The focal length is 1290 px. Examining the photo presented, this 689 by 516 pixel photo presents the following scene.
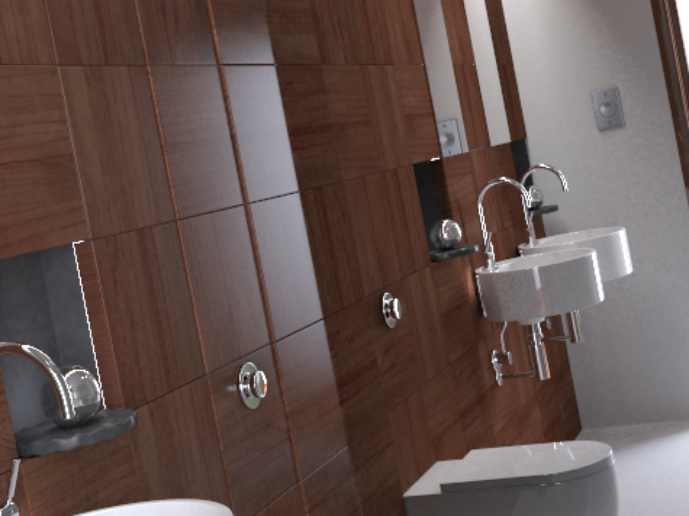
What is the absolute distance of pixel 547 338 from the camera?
298cm

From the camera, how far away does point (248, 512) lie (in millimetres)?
2688

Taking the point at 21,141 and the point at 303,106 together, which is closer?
the point at 21,141

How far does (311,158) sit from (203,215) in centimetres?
51

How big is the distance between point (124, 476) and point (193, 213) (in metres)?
0.60

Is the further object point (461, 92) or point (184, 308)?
point (461, 92)

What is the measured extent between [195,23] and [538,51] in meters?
0.78

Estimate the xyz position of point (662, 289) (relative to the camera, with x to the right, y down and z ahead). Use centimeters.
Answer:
(70, 7, 287)

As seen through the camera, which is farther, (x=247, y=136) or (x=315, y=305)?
(x=315, y=305)

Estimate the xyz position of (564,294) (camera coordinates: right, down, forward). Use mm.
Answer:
(503, 83, 2950)

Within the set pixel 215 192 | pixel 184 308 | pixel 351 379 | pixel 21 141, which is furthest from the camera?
pixel 351 379

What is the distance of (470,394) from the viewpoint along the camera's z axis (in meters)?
3.07

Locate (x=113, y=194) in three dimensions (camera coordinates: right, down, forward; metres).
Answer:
(-0.43, -0.12, 2.39)

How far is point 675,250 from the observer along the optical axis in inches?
112

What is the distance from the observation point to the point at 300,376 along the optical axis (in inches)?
118

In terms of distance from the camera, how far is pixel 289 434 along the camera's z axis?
2.92m

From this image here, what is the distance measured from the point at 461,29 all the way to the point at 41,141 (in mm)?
1137

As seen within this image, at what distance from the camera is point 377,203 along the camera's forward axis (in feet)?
10.1

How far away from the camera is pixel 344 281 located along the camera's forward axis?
10.3 feet

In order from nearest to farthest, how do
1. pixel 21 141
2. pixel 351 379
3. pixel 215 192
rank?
1. pixel 21 141
2. pixel 215 192
3. pixel 351 379

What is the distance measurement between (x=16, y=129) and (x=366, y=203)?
113cm

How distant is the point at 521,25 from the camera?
2.90m

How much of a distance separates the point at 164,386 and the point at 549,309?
0.97 metres
